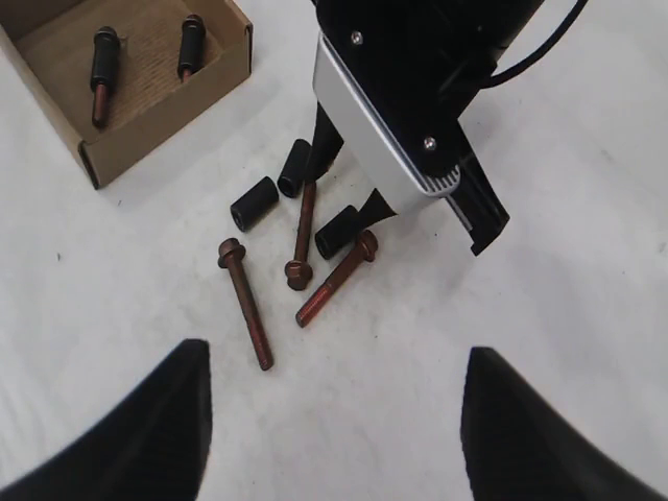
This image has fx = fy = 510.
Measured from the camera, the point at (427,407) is 27.5 centimetres away.
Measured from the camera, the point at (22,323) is 28.1 centimetres away.
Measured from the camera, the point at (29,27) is 38.3 centimetres away.
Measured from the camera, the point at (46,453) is 25.1 centimetres away.
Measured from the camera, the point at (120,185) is 32.9 centimetres away.
